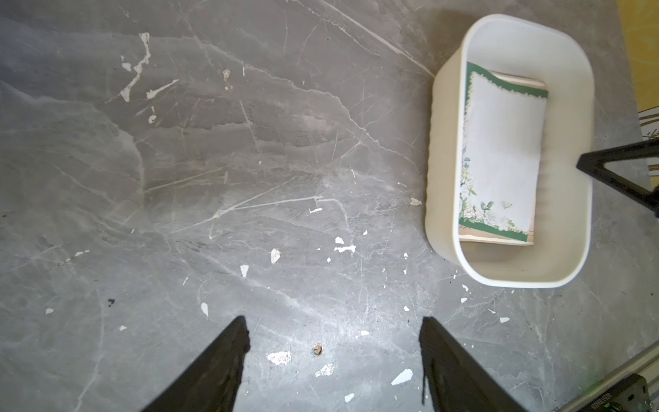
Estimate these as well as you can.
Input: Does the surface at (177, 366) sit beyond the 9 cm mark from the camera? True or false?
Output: true
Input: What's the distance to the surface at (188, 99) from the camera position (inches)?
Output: 8.1 in
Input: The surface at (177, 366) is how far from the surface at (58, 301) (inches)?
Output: 3.9 in
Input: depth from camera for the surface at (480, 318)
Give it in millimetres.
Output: 283 mm
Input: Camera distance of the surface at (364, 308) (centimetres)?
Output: 24.1 cm
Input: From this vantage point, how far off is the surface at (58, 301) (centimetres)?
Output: 17.3 cm
